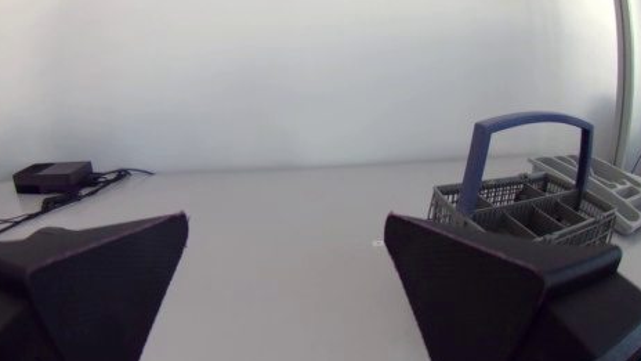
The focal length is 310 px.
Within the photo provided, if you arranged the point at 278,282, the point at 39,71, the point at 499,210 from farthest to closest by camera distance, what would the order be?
1. the point at 39,71
2. the point at 278,282
3. the point at 499,210

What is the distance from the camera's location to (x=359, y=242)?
471 millimetres

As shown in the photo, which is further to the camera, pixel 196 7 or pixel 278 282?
pixel 196 7

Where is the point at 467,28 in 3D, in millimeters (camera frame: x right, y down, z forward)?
(431, -415, 745)

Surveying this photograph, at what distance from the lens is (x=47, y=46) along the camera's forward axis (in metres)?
0.59

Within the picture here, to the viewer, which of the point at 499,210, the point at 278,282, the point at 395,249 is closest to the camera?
the point at 395,249

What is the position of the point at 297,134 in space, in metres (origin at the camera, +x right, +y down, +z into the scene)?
(-0.057, -0.115, 0.786)

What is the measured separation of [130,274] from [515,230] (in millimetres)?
306

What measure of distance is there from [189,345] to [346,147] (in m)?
0.63

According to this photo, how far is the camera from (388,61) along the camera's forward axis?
0.75 m

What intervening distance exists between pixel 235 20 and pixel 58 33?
0.55m

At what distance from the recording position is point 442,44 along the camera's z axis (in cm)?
75.4

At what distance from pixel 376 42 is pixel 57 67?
0.91 m

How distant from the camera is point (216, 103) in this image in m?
0.73

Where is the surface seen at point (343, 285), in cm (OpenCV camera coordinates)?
(3.0, 13.1, 37.6)

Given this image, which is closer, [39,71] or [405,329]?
[405,329]

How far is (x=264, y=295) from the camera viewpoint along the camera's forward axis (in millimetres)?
356

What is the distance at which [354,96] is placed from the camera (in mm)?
772

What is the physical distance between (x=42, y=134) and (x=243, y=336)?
916 mm

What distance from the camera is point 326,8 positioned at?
0.69 metres

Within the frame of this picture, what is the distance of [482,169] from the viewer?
264 mm

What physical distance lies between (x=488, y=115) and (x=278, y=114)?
623 mm

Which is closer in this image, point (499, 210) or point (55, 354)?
point (55, 354)
